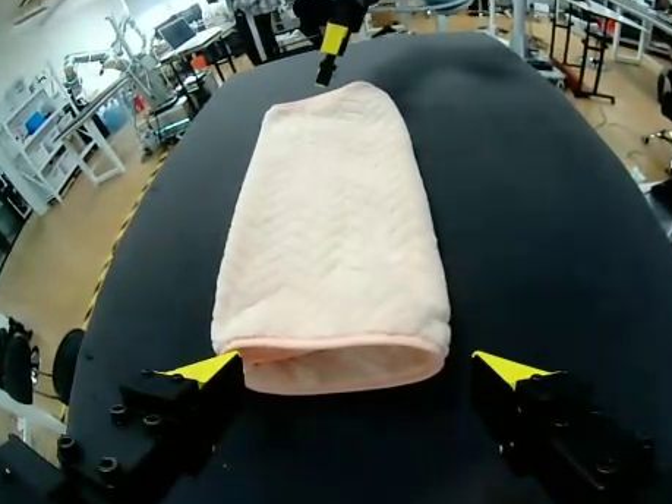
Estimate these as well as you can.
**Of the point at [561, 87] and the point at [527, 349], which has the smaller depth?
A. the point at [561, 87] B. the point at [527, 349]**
B.

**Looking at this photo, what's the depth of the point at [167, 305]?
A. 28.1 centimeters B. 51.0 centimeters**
A.

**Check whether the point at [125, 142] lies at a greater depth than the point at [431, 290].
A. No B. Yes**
B.

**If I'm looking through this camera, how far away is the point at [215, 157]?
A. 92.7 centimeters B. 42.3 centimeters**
B.

